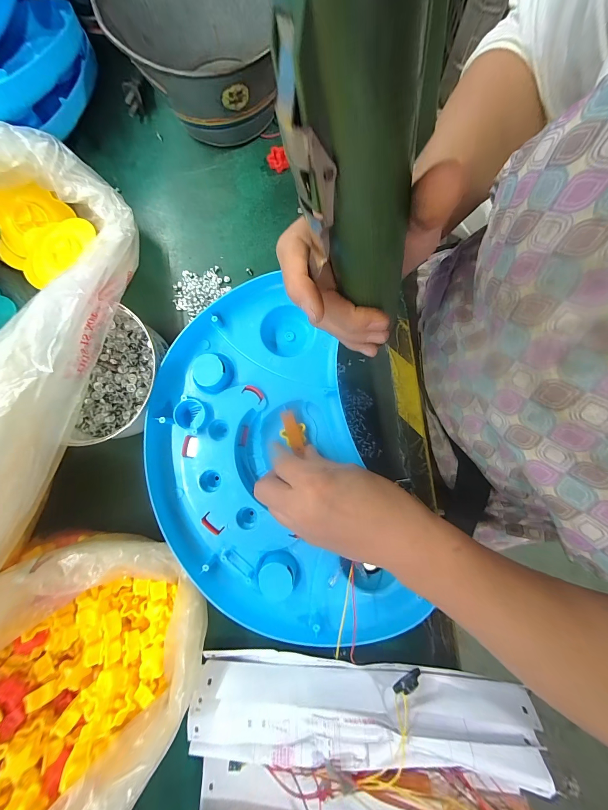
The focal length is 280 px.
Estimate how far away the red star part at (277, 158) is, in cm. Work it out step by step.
Endpoints: (277, 145), (277, 173)
Physical size ≈ 3.4 cm
Size in pixels = 173 - 145 = 28 px
Distance from the camera = focal length * physical size / size in pixels = 280 * 3.4 / 28 = 34.0 cm
